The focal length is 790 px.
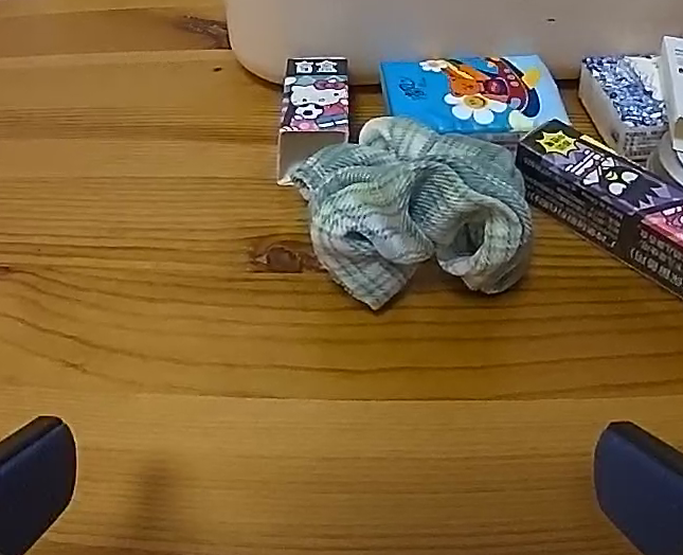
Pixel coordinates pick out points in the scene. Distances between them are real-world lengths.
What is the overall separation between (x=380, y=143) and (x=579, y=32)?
0.108m

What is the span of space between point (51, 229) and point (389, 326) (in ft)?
0.403

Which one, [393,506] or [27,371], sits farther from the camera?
[27,371]

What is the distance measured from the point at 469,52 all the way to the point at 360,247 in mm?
131

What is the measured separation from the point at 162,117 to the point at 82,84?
0.170ft

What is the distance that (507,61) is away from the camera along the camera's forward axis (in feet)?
0.969

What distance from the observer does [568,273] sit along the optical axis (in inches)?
9.69

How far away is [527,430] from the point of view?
20.5cm

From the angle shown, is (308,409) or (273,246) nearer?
(308,409)

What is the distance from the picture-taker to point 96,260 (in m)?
0.251

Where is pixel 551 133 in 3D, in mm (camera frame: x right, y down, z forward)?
(71, -48, 260)

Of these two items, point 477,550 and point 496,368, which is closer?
point 477,550

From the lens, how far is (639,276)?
0.804 ft

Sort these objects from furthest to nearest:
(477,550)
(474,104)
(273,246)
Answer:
(474,104), (273,246), (477,550)

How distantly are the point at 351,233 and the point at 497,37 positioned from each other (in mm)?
135

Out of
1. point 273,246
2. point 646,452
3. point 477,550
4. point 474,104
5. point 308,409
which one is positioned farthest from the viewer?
point 474,104

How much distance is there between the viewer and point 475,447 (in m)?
0.201

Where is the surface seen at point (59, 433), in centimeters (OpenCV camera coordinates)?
(-5.1, 2.9, 13.7)

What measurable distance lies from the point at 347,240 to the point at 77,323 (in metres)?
0.089

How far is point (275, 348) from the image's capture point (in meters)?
0.226

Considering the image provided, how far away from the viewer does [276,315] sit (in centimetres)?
23.5

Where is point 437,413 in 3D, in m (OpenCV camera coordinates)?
(0.026, 0.036, 0.209)

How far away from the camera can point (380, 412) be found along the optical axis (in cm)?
20.9
